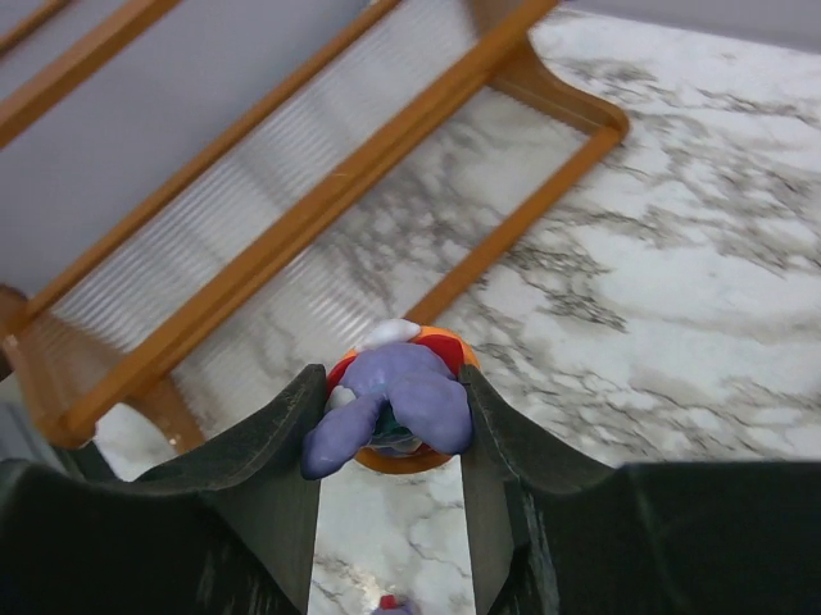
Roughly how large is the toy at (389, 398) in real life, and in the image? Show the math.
Physical size ≈ 4.6 cm
Opposite edges: (385, 472), (395, 321)
Apparent size = √((395 - 385)² + (472 - 321)²) = 151 px
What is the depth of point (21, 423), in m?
0.560
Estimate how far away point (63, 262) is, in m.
0.619
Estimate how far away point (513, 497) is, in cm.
5.8
